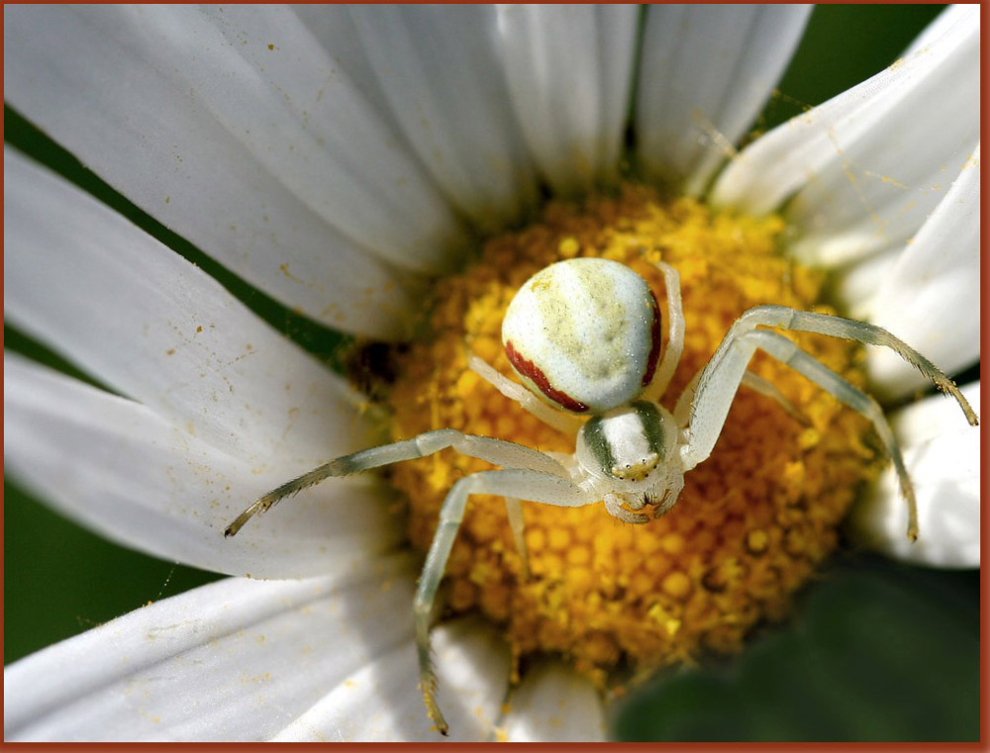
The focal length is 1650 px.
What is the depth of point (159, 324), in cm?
4.7
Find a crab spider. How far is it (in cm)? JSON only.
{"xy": [611, 407], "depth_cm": 5.1}
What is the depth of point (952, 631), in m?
0.051
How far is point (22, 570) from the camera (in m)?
0.051
